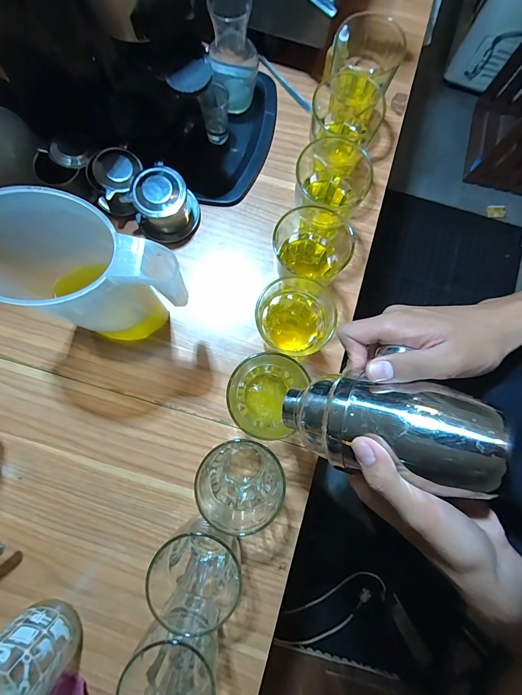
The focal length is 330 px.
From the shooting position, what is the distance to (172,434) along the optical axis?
17.86 inches

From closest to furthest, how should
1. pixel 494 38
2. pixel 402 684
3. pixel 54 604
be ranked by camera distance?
pixel 54 604 < pixel 402 684 < pixel 494 38

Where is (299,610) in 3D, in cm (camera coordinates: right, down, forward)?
(15.4, 104.2, 131.4)

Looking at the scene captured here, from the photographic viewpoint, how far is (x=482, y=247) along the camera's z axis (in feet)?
5.30

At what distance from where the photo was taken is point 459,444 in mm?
216

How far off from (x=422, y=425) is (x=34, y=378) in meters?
0.48

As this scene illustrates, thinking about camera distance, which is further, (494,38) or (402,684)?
(494,38)

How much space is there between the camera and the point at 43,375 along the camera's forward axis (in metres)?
0.46

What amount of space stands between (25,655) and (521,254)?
6.922 feet

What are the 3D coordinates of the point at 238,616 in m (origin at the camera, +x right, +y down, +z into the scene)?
(-0.028, 0.340, 0.420)

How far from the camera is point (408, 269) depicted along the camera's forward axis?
1.56m

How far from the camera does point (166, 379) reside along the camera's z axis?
0.47m

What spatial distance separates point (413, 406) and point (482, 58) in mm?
2182

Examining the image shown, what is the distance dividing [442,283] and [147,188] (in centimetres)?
149.2

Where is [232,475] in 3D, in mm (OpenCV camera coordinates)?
(-38, 170, 442)

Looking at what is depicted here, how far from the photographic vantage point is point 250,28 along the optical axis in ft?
1.66

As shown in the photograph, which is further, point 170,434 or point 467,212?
point 467,212

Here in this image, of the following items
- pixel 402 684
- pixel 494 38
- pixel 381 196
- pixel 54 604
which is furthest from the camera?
pixel 494 38

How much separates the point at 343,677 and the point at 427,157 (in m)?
2.34

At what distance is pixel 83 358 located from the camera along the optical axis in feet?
1.53

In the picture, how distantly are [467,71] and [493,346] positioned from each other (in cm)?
217.1

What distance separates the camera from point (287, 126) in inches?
20.79

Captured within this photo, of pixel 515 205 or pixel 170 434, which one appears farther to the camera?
pixel 515 205
